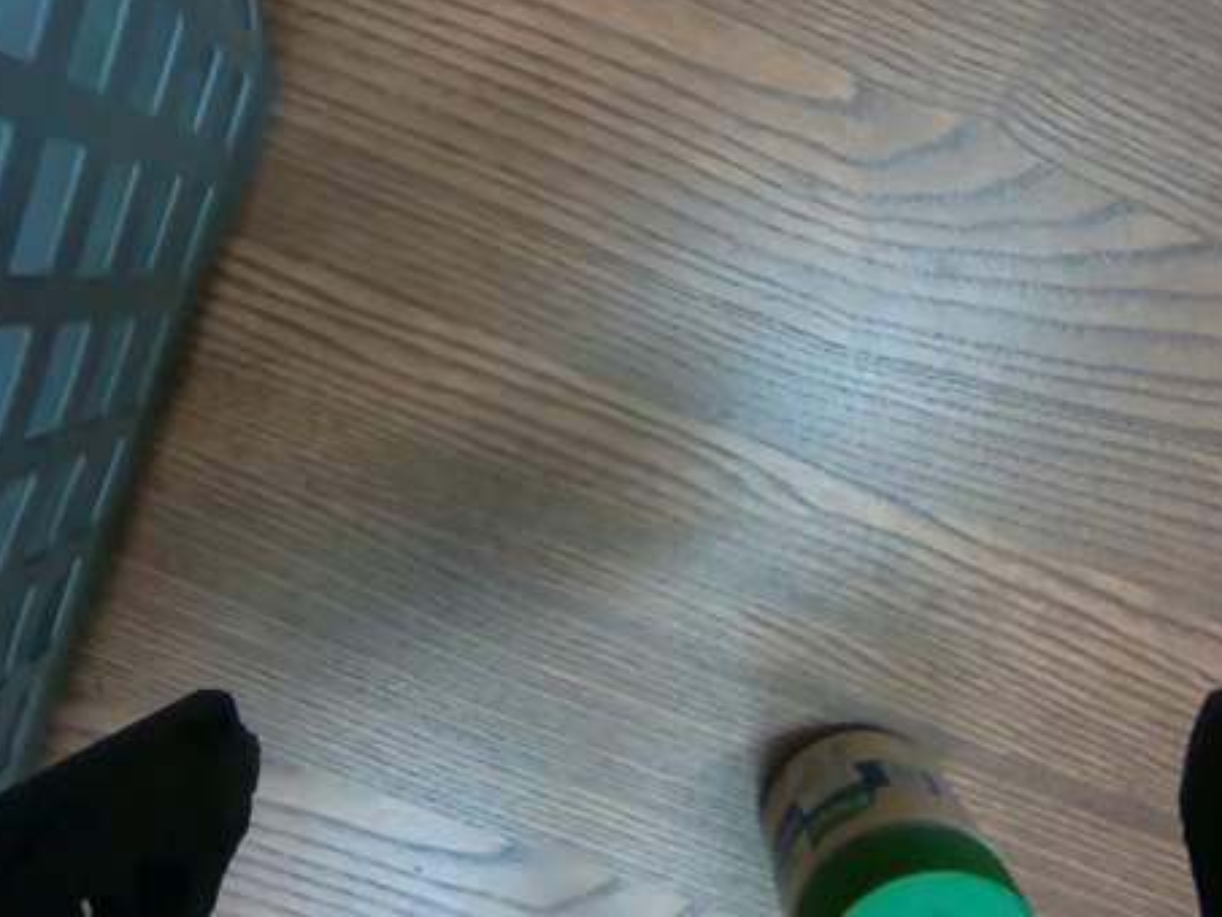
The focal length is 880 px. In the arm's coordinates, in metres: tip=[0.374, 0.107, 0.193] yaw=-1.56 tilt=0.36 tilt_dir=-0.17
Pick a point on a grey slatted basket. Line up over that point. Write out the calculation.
Grey slatted basket: at (39, 74)
Going straight down, the gripper lands at: (634, 475)
Error right in the picture ~ -0.104 m
Error up in the picture ~ 0.087 m
Picture right, in the arm's axes = (cos(yaw), sin(yaw)) = (cos(-1.56), sin(-1.56)) = (0.011, -1.000)
Picture up, in the arm's axes = (-sin(yaw), cos(yaw)) = (1.000, 0.011)
Move = error right * picture right + error up * picture up = -0.104 * (0.011, -1.000) + 0.087 * (1.000, 0.011) = (0.086, 0.105) m
Goal = tip + move = (0.374, 0.107) + (0.086, 0.105) = (0.460, 0.212) m
Length of the move = sqrt(0.086**2 + 0.105**2) = 0.136 m
Already lined up (within 0.02 m)? 0.136 >= 0.02, so no
